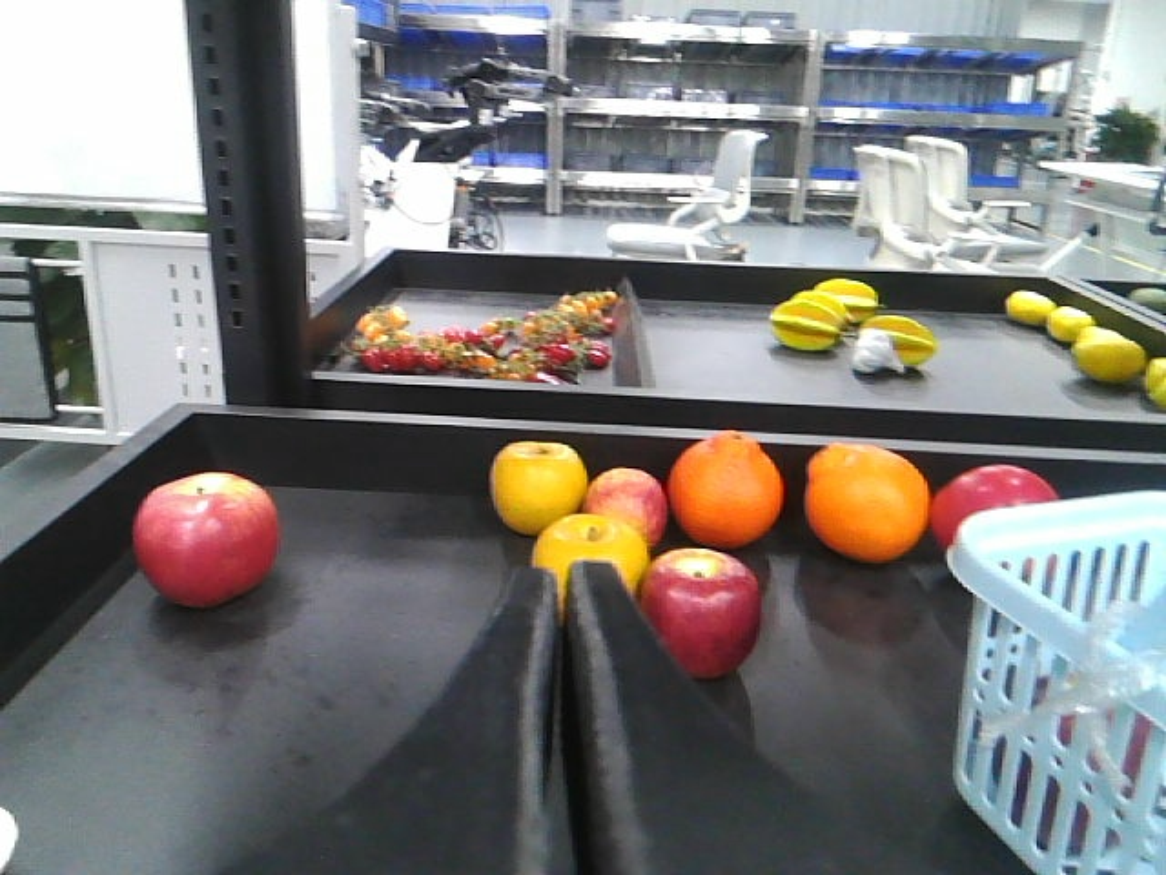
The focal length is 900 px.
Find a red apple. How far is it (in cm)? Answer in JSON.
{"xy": [625, 493], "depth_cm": 71.8}
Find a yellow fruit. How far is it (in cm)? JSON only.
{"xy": [1030, 308], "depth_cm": 146.3}
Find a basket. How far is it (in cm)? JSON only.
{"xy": [1050, 573], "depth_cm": 50.9}
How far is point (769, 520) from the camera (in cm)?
74.4
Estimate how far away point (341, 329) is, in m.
1.25
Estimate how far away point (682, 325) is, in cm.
143.5
